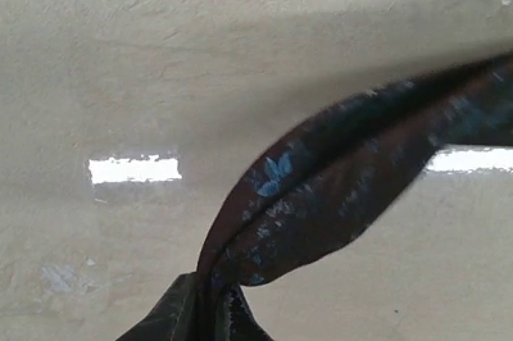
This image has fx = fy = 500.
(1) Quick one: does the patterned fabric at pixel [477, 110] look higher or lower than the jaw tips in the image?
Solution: higher
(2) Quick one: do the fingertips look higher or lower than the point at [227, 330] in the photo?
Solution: higher
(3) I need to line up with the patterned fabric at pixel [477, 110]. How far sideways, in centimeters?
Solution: right 10.5 centimeters
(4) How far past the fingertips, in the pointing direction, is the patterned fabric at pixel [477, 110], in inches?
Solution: 3.1 inches
